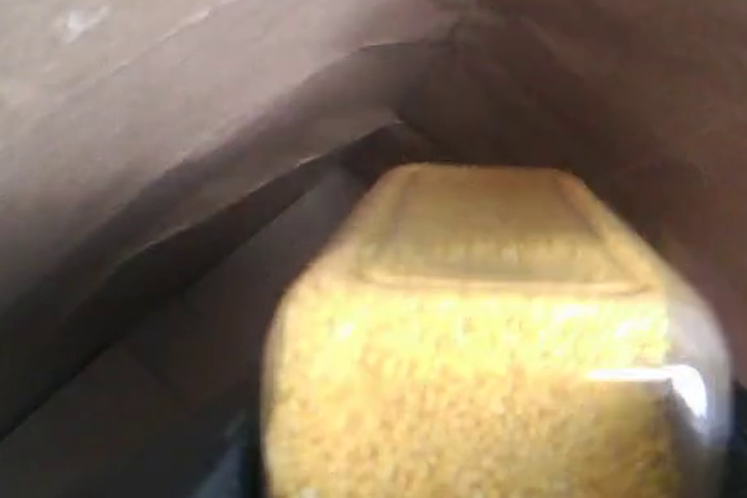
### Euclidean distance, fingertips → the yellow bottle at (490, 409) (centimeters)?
4.1

